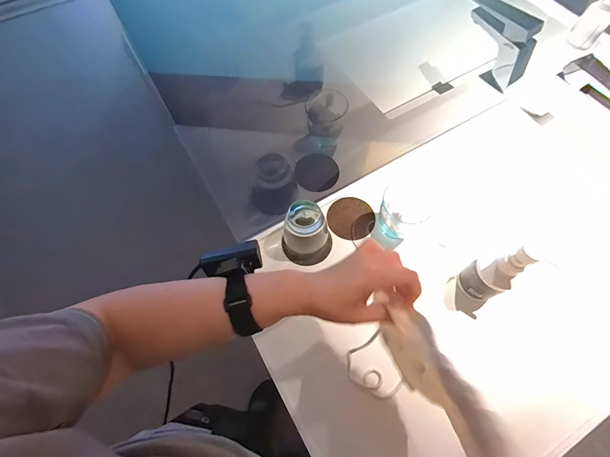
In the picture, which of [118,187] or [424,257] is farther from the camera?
[424,257]

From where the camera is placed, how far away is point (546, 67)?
79.4cm

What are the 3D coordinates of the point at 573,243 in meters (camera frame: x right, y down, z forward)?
(0.528, 0.029, 0.618)

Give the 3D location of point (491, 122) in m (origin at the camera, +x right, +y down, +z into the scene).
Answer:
(0.424, -0.242, 0.715)

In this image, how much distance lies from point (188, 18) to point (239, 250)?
49.1 centimetres

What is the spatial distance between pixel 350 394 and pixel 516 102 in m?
0.757

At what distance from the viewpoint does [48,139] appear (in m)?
0.327

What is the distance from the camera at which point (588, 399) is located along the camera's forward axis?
0.483 metres

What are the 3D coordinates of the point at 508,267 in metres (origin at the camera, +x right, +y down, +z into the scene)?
(0.298, 0.057, 0.460)

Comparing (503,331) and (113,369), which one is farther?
(503,331)

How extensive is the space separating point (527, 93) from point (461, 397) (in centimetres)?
83.2

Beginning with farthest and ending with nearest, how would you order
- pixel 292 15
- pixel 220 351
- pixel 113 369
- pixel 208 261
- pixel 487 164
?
pixel 220 351 → pixel 292 15 → pixel 487 164 → pixel 208 261 → pixel 113 369

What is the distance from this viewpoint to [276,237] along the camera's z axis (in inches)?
24.25

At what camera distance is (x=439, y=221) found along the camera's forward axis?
625 millimetres

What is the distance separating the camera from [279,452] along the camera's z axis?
41.06 inches

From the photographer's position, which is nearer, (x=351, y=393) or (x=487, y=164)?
(x=351, y=393)

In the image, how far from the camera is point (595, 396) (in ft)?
1.589

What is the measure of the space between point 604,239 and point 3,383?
0.891 meters

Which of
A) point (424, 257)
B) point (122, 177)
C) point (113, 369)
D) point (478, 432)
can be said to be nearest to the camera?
point (478, 432)

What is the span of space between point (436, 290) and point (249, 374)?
2.780ft

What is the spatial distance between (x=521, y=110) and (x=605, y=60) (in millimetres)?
303

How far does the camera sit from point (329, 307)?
0.337 meters

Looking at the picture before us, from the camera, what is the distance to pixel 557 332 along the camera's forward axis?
531 millimetres
